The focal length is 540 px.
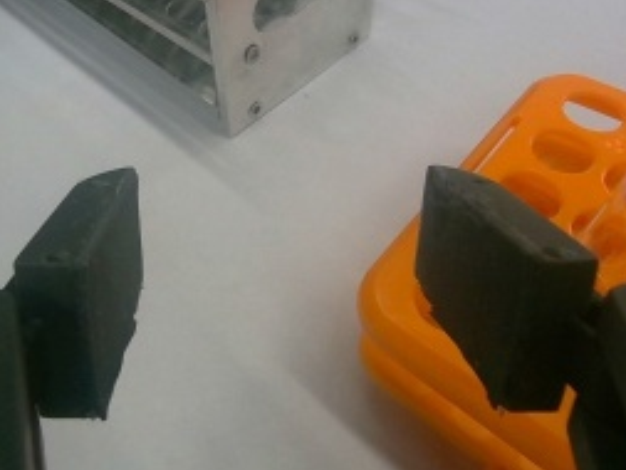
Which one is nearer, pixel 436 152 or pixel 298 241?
pixel 298 241

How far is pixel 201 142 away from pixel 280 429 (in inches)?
5.20

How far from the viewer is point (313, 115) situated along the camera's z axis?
25.4cm

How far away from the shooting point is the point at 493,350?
8.5 centimetres

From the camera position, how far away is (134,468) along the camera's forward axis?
16.6 centimetres

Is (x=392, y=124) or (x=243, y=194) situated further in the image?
(x=392, y=124)

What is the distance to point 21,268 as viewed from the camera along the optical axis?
67 mm

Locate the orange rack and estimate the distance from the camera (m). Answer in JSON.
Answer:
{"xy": [510, 157], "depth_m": 0.174}

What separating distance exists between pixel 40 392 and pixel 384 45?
0.254 metres

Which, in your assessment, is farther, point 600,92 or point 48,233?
point 600,92

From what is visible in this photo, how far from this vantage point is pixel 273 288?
0.203 m

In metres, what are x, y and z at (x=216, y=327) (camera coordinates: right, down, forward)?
(-0.035, 0.033, 0.193)

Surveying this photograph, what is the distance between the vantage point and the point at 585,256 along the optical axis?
77mm

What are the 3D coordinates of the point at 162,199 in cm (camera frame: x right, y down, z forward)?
(-6.5, -1.5, 22.4)

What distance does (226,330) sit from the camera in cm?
19.3

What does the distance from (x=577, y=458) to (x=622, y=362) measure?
1.6 centimetres

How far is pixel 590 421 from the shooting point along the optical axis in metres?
0.076
